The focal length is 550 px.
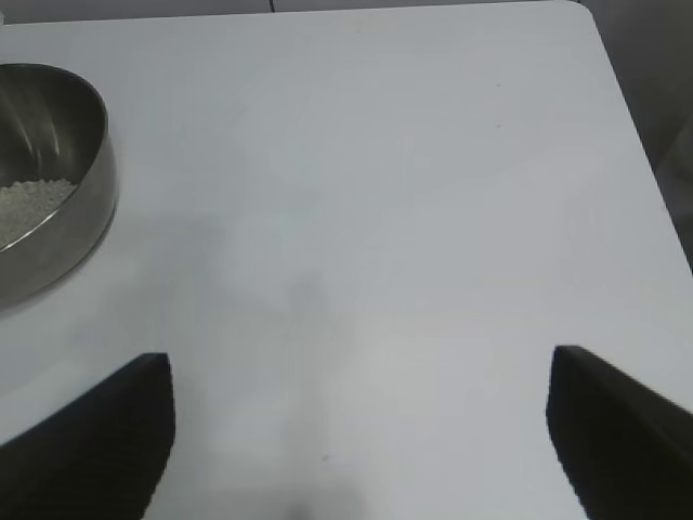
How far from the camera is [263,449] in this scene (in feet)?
1.031

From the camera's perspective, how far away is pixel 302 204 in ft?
1.416

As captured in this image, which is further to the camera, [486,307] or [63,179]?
[63,179]

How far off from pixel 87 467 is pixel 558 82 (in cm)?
52.2

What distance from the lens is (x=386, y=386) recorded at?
13.22 inches

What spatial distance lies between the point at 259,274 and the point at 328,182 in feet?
0.334

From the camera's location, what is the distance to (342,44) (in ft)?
1.864

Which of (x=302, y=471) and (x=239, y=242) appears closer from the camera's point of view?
(x=302, y=471)

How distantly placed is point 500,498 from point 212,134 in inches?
14.19

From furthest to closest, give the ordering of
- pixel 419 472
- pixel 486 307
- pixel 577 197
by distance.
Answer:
1. pixel 577 197
2. pixel 486 307
3. pixel 419 472

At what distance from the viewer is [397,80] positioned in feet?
1.727

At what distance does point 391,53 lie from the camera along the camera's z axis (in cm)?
55.5

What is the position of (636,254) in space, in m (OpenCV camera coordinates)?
(0.200, 0.004, 0.391)

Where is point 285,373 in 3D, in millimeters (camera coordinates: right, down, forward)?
(-40, 77, 343)

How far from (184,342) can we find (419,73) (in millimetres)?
335

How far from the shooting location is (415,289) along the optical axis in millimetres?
378

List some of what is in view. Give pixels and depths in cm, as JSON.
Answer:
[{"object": "bowl", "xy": [65, 207], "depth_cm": 33.8}]

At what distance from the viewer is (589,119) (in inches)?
18.94
